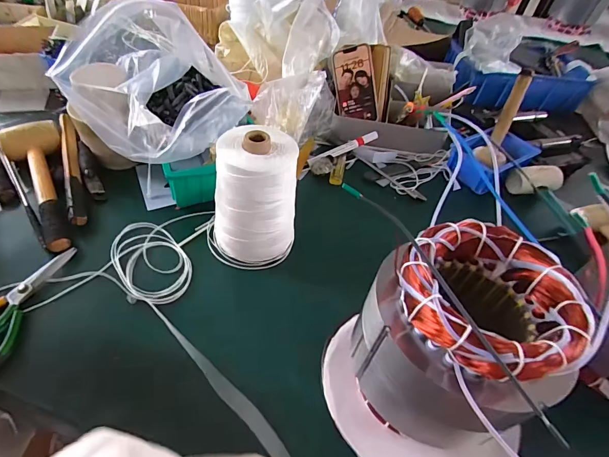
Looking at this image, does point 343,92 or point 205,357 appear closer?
point 205,357

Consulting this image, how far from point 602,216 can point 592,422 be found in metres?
0.359

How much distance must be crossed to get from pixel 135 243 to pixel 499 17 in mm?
1005

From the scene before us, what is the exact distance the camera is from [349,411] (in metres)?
0.367

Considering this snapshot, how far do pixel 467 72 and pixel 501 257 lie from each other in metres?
0.734

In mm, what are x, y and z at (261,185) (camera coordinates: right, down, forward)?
(-51, -49, 414)

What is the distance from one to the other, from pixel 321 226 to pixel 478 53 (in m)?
0.673

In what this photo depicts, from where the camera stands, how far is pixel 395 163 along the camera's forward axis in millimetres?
712

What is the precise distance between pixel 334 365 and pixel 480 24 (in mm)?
969

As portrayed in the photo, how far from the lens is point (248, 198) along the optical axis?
42.3cm

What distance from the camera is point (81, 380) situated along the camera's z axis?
36.9 centimetres

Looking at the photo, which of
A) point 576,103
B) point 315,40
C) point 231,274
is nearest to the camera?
point 231,274

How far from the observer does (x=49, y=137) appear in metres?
0.579

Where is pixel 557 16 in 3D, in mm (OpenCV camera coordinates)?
(979, -826, 1485)

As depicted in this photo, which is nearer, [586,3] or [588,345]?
[588,345]

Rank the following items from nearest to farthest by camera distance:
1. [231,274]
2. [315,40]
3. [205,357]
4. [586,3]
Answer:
[205,357] < [231,274] < [315,40] < [586,3]

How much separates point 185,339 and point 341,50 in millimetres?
594

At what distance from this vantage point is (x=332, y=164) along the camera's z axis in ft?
2.111

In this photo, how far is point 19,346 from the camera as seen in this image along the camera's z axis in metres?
0.383

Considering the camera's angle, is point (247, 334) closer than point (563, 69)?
Yes

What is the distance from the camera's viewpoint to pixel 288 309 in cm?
47.3

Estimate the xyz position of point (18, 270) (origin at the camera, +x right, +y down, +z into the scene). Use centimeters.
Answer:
(-41.5, 6.1, 48.8)

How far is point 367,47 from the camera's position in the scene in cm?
68.9
